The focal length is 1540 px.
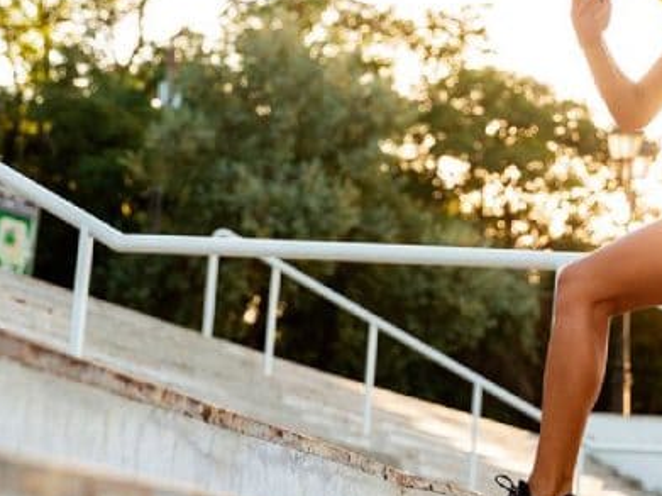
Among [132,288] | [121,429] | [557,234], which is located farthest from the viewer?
[557,234]

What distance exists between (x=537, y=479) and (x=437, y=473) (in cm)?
681

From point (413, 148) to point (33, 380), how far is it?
31453mm

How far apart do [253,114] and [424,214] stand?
3.73 metres

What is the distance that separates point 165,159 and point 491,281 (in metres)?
5.59

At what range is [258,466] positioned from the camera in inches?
114

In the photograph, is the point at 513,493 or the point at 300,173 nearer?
the point at 513,493

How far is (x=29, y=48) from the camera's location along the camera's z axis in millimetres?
30153

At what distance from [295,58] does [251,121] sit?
1308 millimetres

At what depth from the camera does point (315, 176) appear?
23.5m

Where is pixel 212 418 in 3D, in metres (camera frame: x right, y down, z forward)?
(-0.21, 0.30, 2.71)

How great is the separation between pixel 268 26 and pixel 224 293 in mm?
5067

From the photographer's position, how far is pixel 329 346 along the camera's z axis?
2483 centimetres

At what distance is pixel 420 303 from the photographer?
80.4 feet

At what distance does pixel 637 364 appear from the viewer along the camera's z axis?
103 feet

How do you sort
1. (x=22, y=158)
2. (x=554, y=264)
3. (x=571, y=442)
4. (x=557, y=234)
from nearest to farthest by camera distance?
(x=571, y=442)
(x=554, y=264)
(x=22, y=158)
(x=557, y=234)

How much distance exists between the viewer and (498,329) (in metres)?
27.1

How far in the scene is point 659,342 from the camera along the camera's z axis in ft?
104

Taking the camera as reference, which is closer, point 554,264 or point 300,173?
point 554,264

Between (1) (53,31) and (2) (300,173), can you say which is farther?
(1) (53,31)

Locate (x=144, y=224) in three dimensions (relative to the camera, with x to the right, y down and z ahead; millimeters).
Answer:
(-2992, -376, 25208)

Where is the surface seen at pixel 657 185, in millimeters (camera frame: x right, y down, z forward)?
(5741, -1108, 26732)

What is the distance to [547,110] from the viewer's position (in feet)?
113
